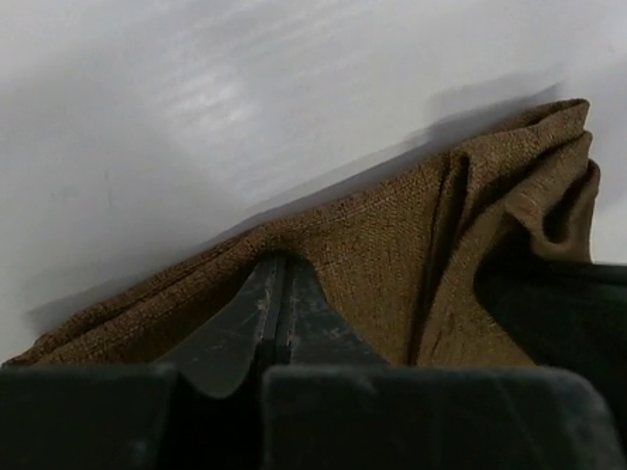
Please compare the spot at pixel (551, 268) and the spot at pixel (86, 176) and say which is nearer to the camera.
spot at pixel (86, 176)
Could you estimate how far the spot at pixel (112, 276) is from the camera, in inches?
5.2
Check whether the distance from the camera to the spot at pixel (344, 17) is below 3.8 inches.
No
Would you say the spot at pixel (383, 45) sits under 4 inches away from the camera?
No
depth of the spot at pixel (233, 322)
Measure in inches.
3.8
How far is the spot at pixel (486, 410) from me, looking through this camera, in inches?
1.3
